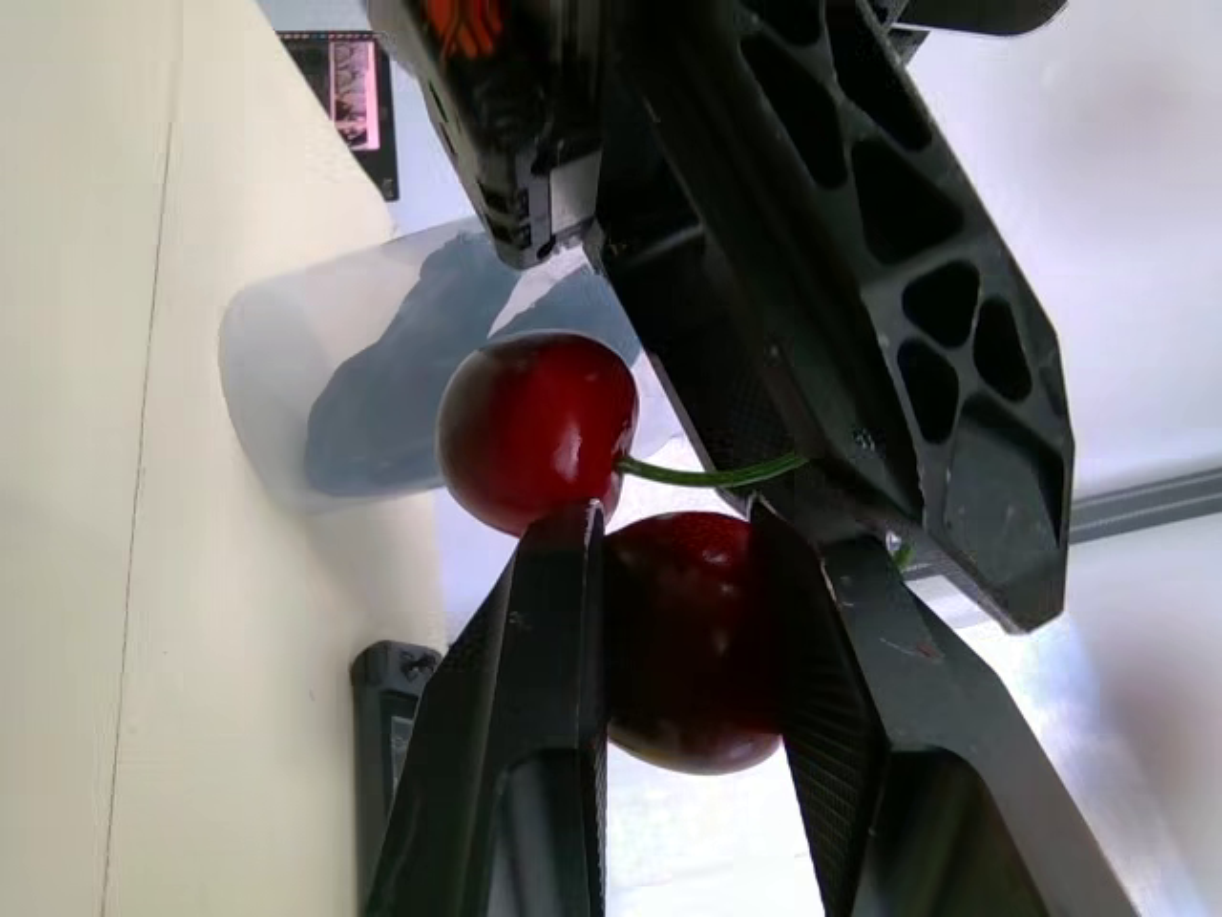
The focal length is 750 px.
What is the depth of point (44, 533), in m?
0.277
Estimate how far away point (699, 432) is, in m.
0.125
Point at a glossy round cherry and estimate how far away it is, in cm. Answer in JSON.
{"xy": [537, 419], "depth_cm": 10.2}
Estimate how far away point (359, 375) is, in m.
0.418
